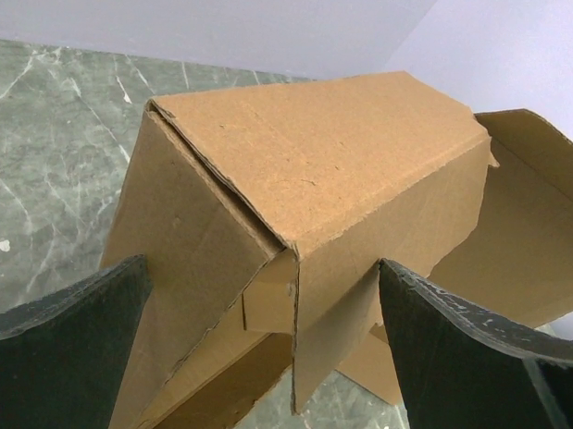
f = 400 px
Comparing how far the point at (122, 349) and the point at (77, 77) are from the camera, the farther is the point at (77, 77).
Between the point at (37, 71) and the point at (448, 338), the distance is 51.6 cm.
The depth of the point at (448, 338) is 8.9 cm.
The camera is separated from the point at (37, 71) by 44.6 cm.
Relative to the camera, the point at (107, 226) sits at a depth of 37.8 cm.
